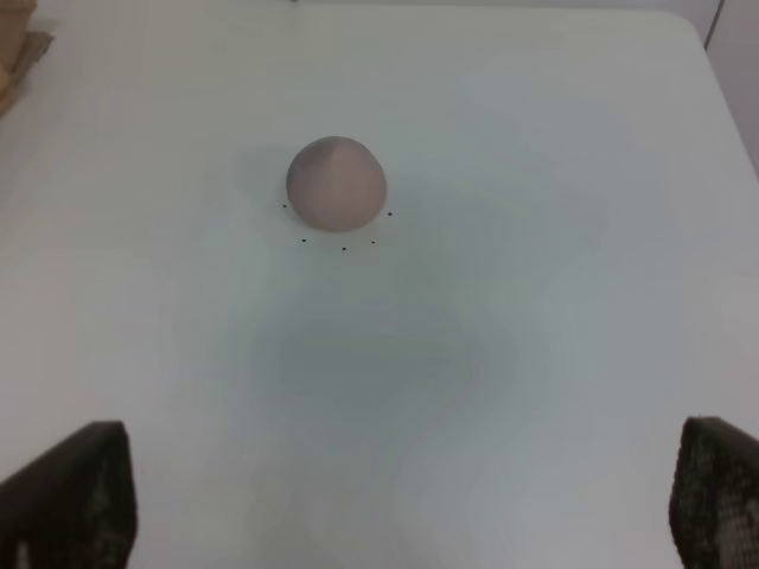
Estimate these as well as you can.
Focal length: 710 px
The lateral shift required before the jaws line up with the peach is 0.029 metres to the left.
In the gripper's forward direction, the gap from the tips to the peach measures 0.354 metres.
